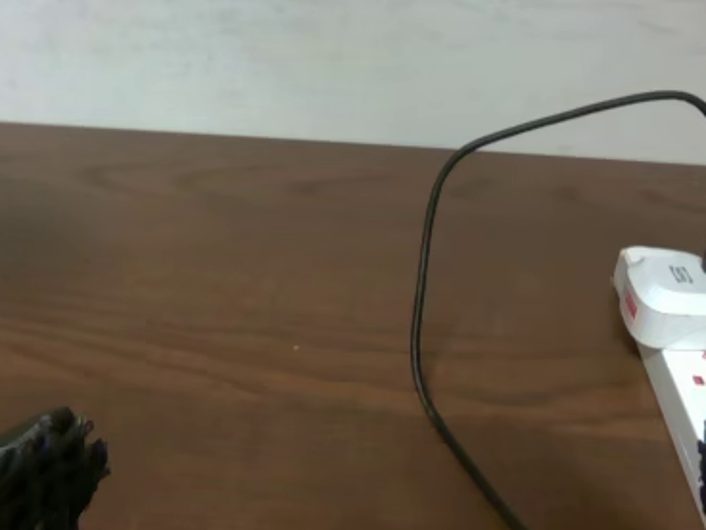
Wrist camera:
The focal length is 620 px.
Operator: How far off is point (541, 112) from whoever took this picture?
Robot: 0.569m.
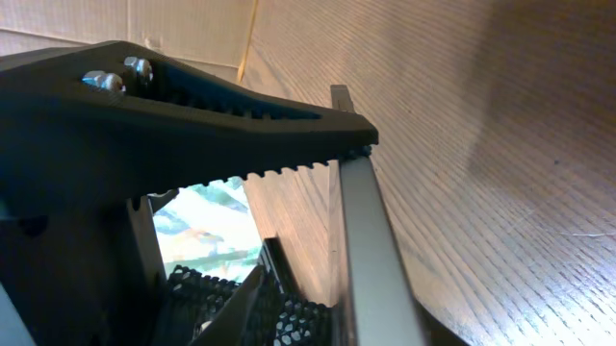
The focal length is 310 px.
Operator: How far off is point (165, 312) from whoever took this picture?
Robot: 0.125m.
